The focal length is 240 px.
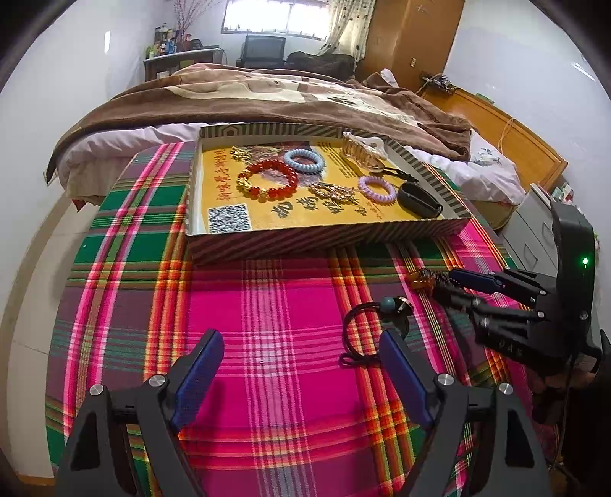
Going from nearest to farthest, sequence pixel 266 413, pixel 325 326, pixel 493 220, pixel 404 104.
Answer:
pixel 266 413 < pixel 325 326 < pixel 493 220 < pixel 404 104

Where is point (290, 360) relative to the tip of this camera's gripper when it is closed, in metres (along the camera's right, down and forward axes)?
(-0.008, 0.025, 0.014)

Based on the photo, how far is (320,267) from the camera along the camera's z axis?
0.196 m

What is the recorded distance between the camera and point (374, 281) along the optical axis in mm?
197

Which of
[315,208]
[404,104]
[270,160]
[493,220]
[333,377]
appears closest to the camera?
[333,377]

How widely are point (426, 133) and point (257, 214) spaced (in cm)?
104.5

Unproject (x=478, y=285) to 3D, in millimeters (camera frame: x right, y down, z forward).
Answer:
(174, 18, 185)

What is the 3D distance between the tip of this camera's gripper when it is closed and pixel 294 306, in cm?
4.0

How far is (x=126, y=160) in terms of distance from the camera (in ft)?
1.326

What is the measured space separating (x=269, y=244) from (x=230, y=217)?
0.061 meters

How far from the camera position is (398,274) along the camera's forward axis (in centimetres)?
20.7

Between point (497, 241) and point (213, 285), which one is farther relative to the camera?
point (497, 241)

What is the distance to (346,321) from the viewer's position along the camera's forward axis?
0.548 ft

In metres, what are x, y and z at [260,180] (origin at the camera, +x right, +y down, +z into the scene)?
(-0.048, -0.099, 0.252)

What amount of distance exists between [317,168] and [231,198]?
117 millimetres

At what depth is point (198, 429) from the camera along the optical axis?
104 millimetres

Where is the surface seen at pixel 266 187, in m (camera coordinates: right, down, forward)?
(-0.040, -0.088, 0.245)

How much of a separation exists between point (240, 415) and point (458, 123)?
155.4cm

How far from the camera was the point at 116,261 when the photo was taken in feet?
0.524

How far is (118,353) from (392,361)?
0.562 feet

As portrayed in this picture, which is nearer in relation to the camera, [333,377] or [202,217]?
[333,377]

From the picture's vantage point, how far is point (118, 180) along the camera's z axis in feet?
0.745

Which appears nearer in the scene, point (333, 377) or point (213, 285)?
point (333, 377)

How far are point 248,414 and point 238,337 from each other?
5.1cm

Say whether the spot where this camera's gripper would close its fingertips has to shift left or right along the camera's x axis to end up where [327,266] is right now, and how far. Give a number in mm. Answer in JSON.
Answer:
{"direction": "right", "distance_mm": 21}

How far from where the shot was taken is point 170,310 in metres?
0.148

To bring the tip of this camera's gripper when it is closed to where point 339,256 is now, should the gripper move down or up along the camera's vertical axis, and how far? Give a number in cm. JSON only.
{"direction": "up", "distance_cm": 4.5}
